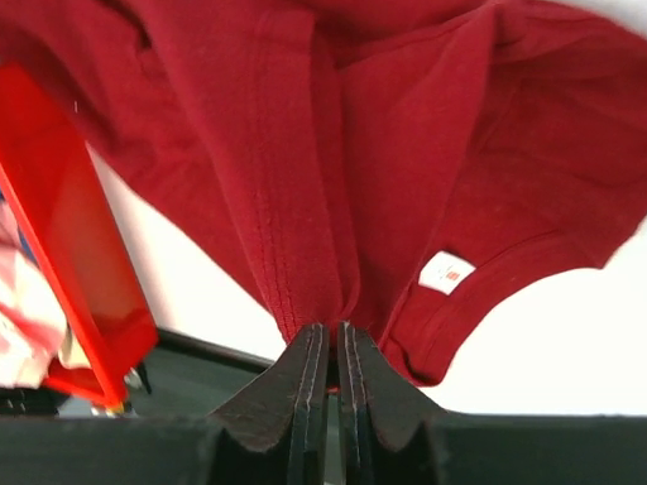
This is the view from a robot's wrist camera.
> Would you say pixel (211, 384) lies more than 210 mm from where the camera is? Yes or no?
yes
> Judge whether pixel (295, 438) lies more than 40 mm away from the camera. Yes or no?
yes
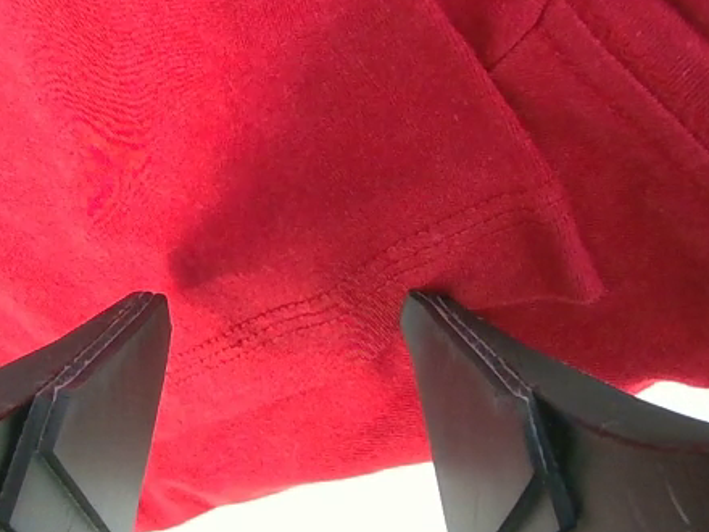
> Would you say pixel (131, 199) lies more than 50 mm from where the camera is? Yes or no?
yes
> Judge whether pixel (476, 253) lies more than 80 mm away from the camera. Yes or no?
yes
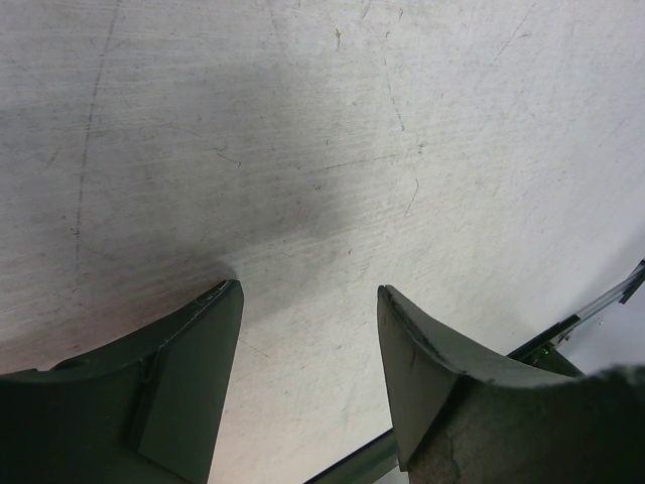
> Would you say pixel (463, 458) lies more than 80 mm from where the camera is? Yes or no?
no
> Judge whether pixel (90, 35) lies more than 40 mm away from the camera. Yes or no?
yes
